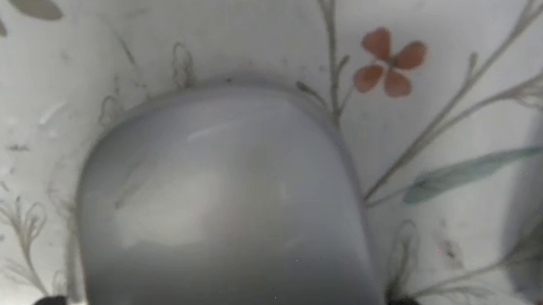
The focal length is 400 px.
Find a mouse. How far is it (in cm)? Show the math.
Pixel: (237, 302)
Edge pixels: (86, 295), (373, 261)
Size in the image = sqrt((373 - 86)**2 + (295 - 261)**2) = 289 px
Physical size ~ 5.7 cm
Depth = focal length * physical size / size in the image = 400 * 5.7 / 289 = 7.9 cm
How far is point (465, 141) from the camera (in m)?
0.08
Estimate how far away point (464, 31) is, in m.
0.07
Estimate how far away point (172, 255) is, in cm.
7.5
